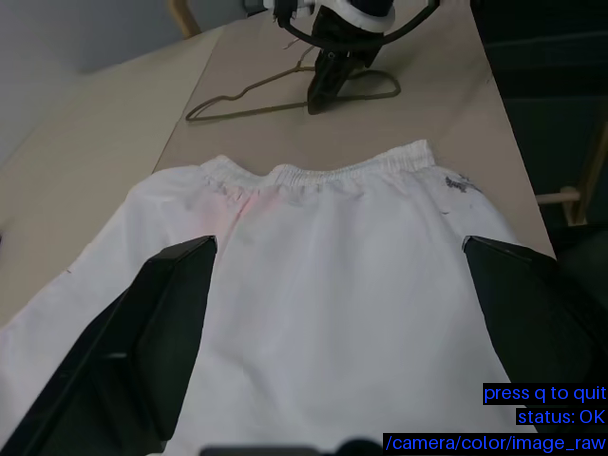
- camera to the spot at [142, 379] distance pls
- 6.2 centimetres
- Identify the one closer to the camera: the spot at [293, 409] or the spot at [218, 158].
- the spot at [293, 409]
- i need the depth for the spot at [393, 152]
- 30.5 centimetres
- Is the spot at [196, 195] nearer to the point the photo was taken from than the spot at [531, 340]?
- nope
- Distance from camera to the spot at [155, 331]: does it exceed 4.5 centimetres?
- yep
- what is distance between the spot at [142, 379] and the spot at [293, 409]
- 16.4 centimetres
